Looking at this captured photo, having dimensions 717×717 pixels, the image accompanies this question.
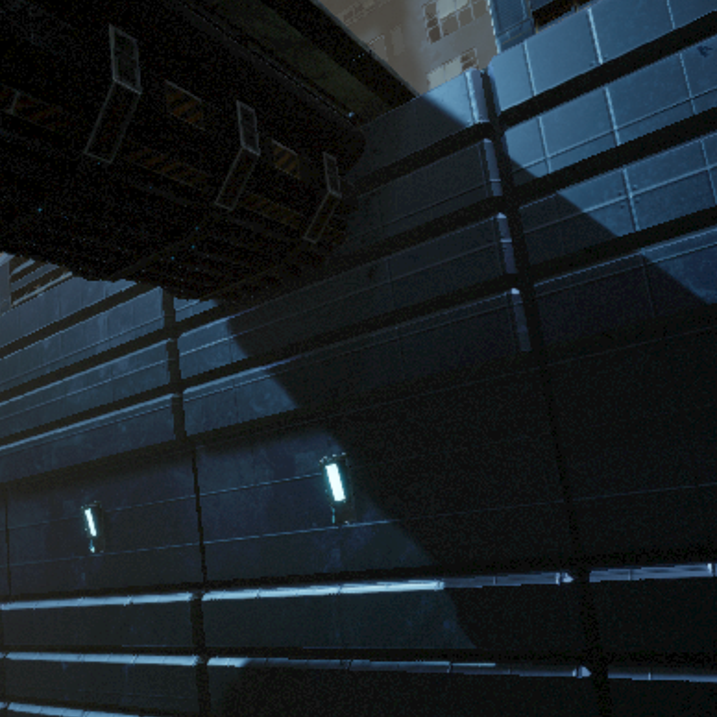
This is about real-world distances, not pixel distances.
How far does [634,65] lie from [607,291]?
2.44 meters

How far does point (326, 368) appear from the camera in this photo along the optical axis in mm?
8111

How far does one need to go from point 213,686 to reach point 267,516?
8.71 feet

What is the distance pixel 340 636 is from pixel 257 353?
4.08 meters

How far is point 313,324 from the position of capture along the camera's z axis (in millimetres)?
8317

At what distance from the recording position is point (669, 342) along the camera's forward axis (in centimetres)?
568

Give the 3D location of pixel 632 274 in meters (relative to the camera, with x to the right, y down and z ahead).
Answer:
(2.82, -0.85, 5.77)

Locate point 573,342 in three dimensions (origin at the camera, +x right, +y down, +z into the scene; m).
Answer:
(2.33, -0.16, 6.12)

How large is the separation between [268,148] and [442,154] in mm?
2179

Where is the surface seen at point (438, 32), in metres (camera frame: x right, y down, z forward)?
(3.49, -13.51, 24.93)

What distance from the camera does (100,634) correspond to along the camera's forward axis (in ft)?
34.8

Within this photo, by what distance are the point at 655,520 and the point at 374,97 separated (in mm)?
6168

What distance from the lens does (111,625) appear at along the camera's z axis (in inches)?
412

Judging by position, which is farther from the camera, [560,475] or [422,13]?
[422,13]

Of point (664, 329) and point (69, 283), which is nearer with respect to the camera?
point (664, 329)

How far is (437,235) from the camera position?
24.6 ft

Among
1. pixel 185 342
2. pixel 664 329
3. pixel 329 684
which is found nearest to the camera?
pixel 664 329

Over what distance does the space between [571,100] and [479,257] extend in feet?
6.42

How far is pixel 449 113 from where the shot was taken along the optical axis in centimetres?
728

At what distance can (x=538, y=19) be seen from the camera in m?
7.30

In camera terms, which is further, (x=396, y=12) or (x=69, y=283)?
(x=396, y=12)

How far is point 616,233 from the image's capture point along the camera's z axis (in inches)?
233

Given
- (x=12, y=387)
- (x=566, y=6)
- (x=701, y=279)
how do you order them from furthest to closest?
1. (x=12, y=387)
2. (x=566, y=6)
3. (x=701, y=279)
